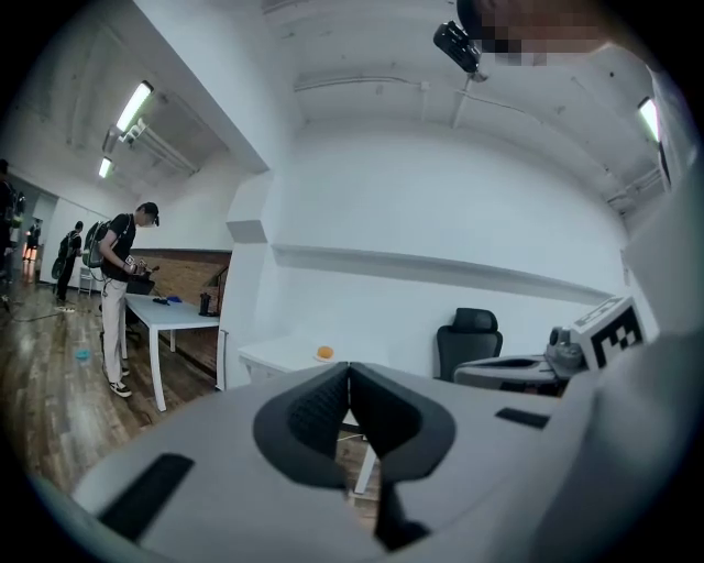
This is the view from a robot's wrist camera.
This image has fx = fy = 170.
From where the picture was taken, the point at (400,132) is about 131cm away.
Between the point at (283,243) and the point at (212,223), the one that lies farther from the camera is the point at (212,223).
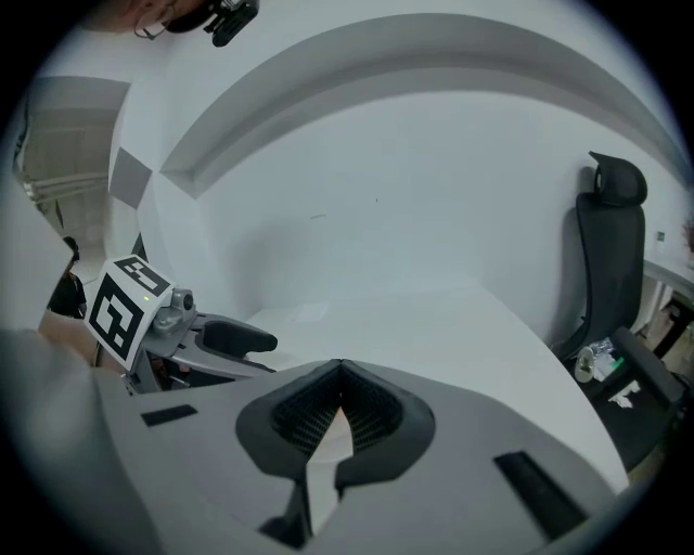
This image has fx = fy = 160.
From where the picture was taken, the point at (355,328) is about 38cm away.
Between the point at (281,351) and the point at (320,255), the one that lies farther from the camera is the point at (320,255).
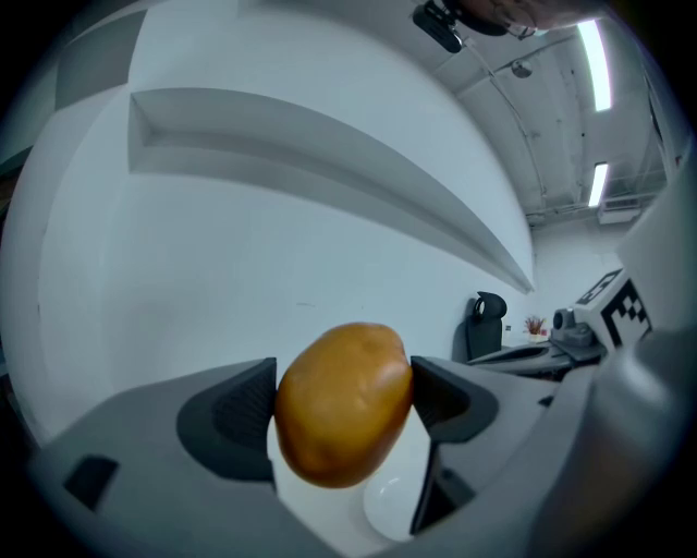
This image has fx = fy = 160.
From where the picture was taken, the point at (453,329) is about 77cm away.
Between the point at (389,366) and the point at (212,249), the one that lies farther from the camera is the point at (212,249).
